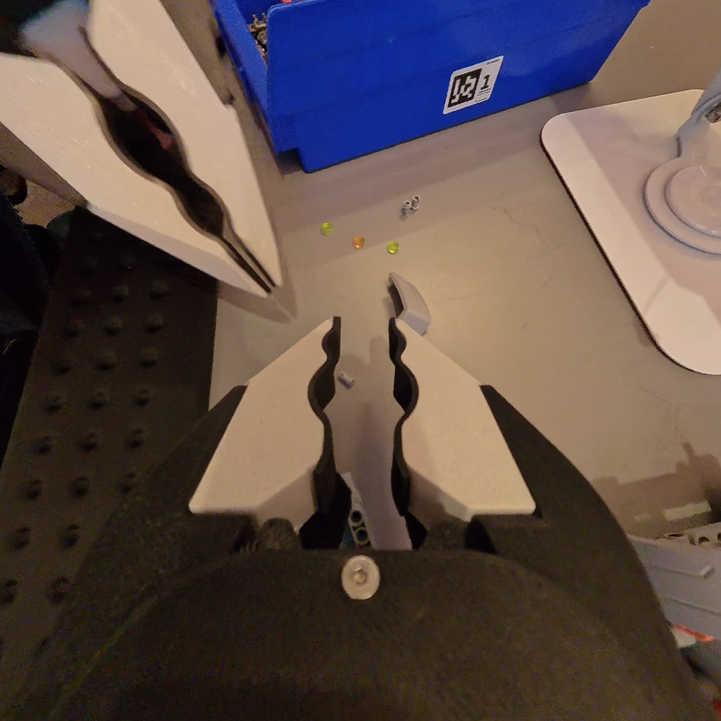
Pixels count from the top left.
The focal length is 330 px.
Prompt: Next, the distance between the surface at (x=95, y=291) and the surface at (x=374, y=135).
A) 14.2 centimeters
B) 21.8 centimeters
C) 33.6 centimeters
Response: B)

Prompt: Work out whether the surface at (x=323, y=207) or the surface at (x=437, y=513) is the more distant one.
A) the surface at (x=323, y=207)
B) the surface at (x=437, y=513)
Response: A)

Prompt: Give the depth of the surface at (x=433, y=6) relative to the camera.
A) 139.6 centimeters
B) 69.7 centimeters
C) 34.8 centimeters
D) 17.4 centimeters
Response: D)

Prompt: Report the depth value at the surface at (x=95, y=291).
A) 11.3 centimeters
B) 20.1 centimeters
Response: B)

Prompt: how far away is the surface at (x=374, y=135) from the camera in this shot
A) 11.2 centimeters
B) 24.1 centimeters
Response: B)

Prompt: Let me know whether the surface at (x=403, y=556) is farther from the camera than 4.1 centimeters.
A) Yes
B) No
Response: A)

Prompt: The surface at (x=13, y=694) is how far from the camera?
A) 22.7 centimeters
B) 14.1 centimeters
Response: B)

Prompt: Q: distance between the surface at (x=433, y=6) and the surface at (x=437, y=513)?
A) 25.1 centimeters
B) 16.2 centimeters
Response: A)

